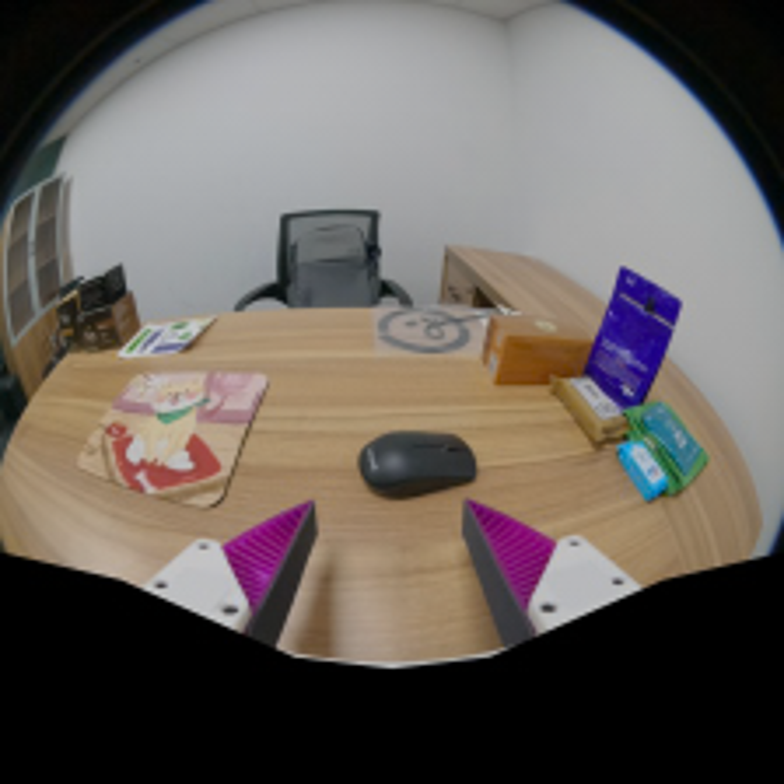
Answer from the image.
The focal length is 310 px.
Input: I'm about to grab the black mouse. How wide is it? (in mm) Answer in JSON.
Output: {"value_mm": 56}
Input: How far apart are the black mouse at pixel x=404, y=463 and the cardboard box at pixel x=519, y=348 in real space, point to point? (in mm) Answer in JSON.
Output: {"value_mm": 224}
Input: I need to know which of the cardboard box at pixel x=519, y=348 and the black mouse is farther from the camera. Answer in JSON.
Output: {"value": "cardboard box"}
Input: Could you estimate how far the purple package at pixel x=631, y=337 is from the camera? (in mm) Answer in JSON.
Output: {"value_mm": 340}
